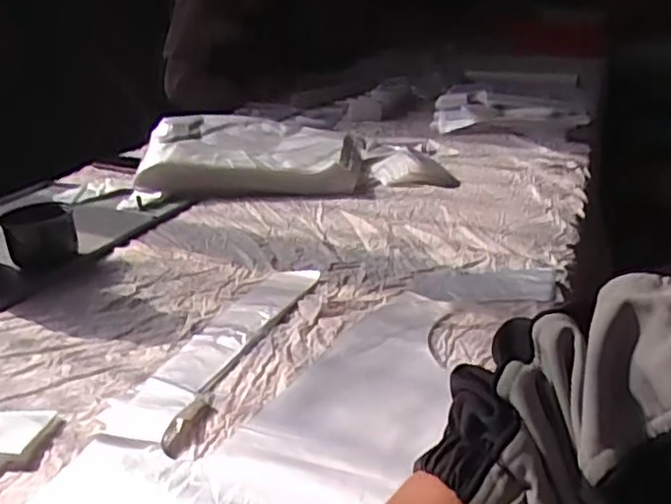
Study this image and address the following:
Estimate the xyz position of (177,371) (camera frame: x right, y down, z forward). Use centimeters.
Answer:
(-14.6, 11.0, 61.8)

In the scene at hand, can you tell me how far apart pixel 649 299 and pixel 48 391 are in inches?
20.57

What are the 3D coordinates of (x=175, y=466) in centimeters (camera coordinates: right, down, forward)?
(-12.0, 16.1, 50.3)

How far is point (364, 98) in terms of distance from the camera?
1.790m

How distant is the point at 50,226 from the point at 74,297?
0.137 m

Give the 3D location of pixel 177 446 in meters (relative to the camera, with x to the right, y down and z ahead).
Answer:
(-0.123, 0.151, 0.520)

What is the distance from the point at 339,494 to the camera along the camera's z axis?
468mm

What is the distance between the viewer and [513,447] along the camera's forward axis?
303 mm

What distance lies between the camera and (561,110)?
147.5 cm

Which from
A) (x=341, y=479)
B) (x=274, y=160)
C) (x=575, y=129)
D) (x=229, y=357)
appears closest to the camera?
(x=341, y=479)

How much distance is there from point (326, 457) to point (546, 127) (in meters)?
1.084

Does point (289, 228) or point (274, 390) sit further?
point (289, 228)

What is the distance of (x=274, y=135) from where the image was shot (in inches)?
48.30

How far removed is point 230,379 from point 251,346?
0.178ft

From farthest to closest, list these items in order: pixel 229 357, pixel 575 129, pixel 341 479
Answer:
pixel 575 129
pixel 229 357
pixel 341 479

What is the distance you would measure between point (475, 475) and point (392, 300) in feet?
1.363

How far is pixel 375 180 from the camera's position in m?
1.146

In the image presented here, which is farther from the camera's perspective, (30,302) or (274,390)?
(30,302)

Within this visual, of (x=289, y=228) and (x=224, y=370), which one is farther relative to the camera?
(x=289, y=228)

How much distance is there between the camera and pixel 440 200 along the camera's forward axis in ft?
3.409

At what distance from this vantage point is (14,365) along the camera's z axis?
0.656 metres

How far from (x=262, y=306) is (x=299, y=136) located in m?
0.574

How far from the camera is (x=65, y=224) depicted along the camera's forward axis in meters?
0.877
